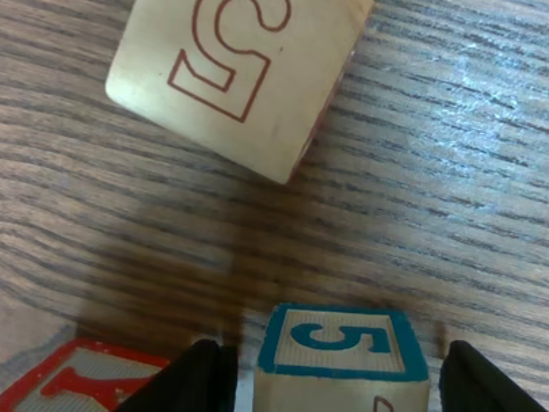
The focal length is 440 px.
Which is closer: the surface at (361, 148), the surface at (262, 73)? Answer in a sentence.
In this photo, of the surface at (361, 148) and the surface at (262, 73), the one closer to the camera is the surface at (262, 73).

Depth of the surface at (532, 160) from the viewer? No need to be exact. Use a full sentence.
The distance between the camera and the surface at (532, 160) comes out to 88 millimetres.

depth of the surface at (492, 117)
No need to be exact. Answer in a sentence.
By my estimate, the surface at (492, 117) is 88 millimetres from the camera.

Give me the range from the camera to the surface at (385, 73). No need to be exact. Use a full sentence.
The distance between the camera and the surface at (385, 73) comes out to 90 millimetres.

